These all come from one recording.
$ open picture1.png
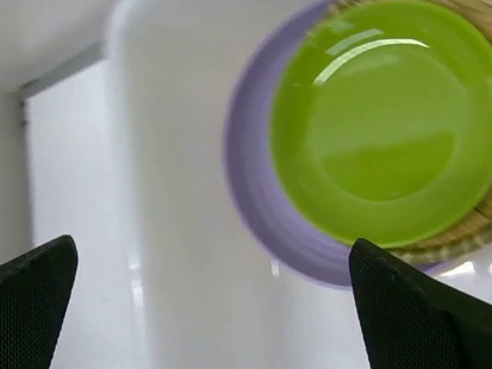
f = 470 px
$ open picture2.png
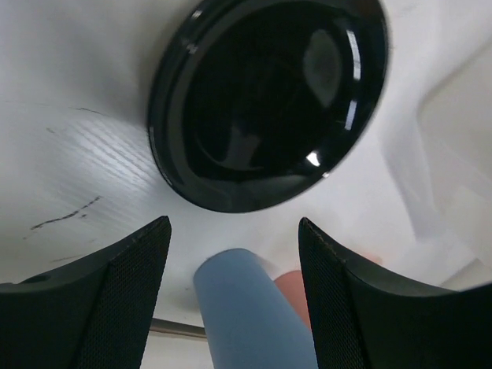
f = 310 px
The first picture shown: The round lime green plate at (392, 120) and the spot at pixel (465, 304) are 21.1 cm apart.
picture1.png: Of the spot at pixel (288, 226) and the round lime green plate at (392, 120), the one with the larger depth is the spot at pixel (288, 226).
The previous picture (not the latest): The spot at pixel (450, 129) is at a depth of 26.7 cm.
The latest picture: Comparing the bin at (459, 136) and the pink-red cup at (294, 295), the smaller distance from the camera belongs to the bin.
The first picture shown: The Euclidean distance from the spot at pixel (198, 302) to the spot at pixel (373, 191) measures 14.4 cm.
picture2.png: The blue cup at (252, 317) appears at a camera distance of 22.0 cm.
